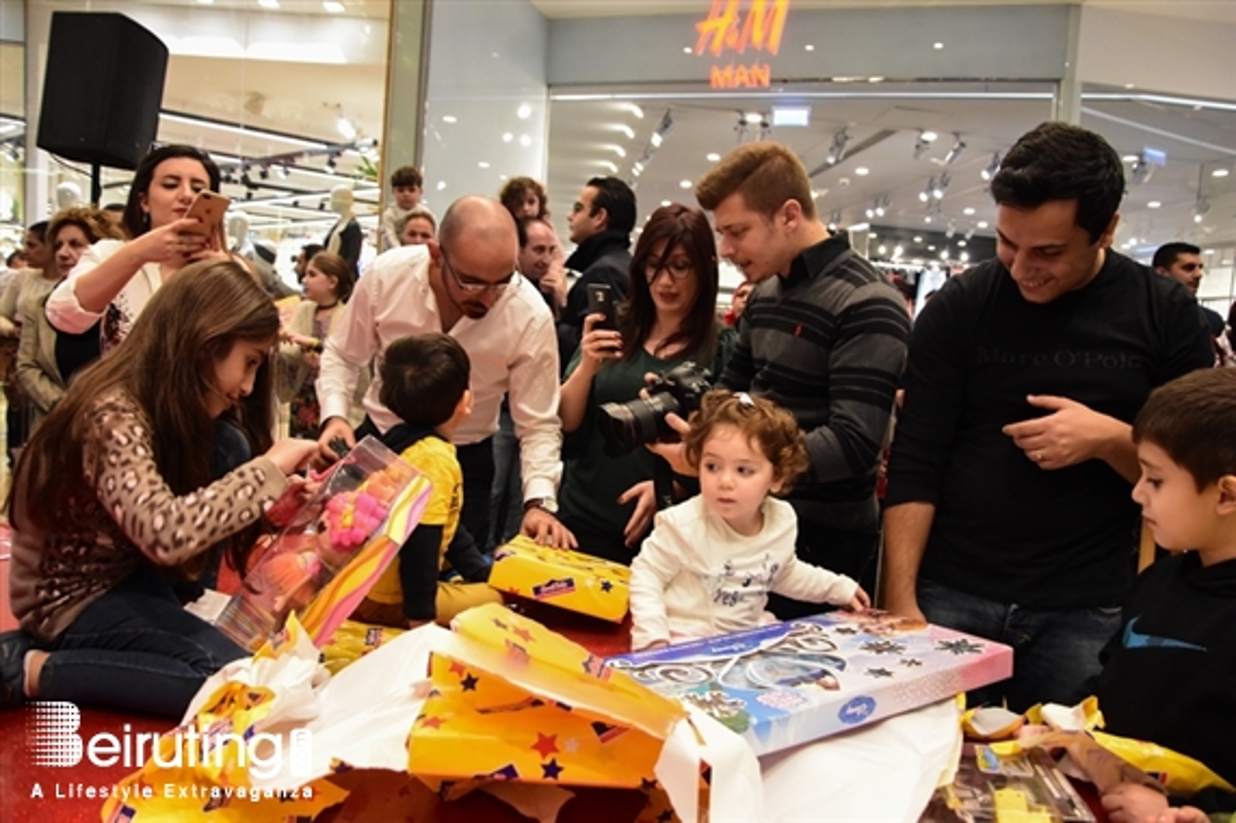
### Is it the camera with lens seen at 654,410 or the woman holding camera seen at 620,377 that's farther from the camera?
the woman holding camera

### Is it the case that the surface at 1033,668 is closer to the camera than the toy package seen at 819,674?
nope

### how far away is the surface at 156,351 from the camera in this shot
approx. 2.08 m

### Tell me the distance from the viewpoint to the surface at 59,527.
approx. 2.00 m

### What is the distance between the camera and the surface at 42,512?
approx. 2.00 m

